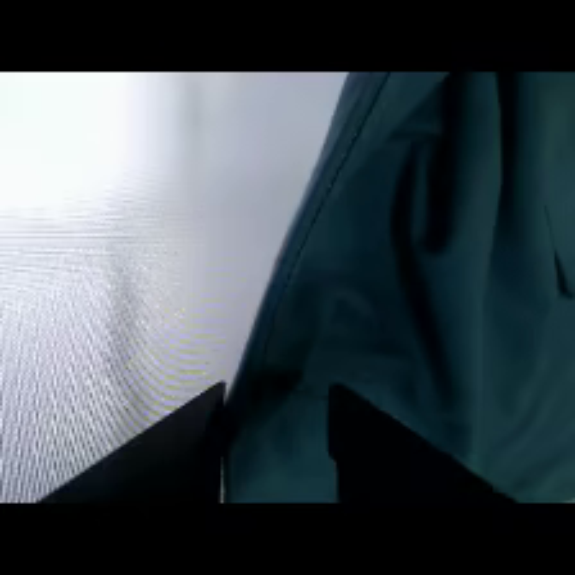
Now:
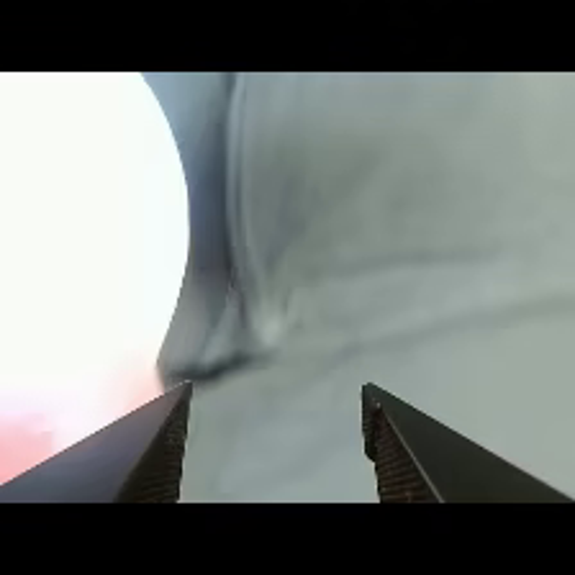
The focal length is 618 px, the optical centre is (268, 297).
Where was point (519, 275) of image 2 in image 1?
out of view
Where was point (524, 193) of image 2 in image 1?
out of view
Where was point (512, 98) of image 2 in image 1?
out of view
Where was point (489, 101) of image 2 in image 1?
out of view
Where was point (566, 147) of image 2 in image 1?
out of view
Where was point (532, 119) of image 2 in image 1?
out of view
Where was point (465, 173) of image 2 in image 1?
out of view
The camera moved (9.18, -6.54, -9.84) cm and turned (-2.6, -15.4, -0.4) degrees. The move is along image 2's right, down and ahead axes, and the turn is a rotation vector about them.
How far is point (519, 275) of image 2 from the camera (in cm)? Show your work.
Same point in image 1: out of view, so can't triangulate
Depth ≈ 31.8 cm
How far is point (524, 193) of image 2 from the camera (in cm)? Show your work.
Same point in image 1: out of view, so can't triangulate
Depth ≈ 29.8 cm
